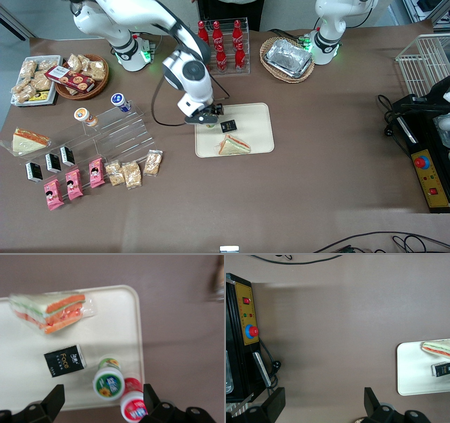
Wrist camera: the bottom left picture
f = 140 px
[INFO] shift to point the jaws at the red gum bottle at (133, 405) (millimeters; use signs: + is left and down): -45, 75
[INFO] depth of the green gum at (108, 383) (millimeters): 231
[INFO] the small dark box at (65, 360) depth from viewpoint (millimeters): 280
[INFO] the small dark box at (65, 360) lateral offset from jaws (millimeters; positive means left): 91
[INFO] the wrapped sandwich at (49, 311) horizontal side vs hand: left
